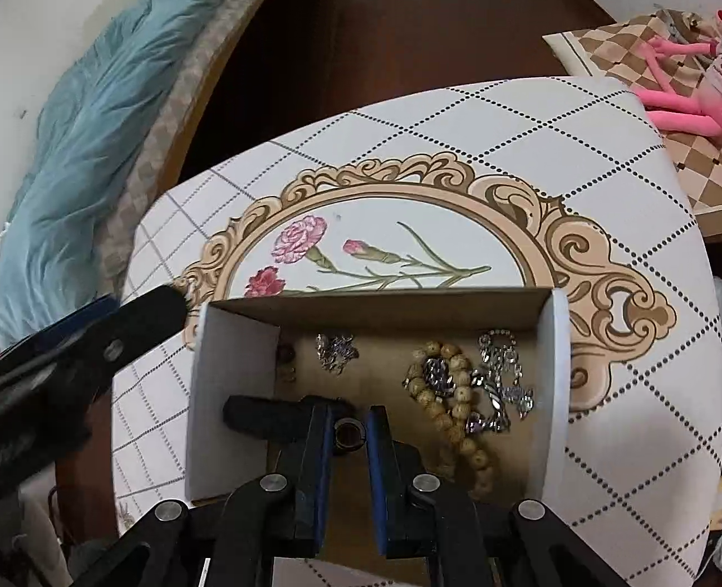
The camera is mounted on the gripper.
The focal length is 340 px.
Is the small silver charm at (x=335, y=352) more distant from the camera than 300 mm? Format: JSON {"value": false}
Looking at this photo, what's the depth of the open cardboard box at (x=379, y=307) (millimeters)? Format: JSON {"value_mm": 159}
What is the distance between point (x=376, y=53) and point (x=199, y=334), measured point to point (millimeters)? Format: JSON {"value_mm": 1184}
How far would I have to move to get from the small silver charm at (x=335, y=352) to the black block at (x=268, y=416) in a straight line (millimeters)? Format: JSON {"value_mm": 65}
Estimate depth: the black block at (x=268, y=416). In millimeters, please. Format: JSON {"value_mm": 164}
